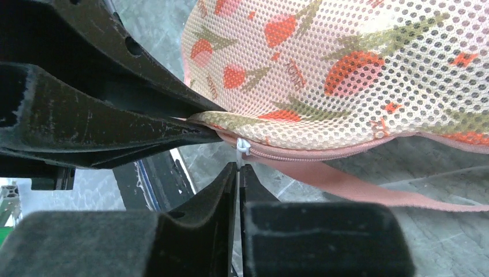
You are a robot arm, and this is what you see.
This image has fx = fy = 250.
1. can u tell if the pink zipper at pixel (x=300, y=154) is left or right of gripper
right
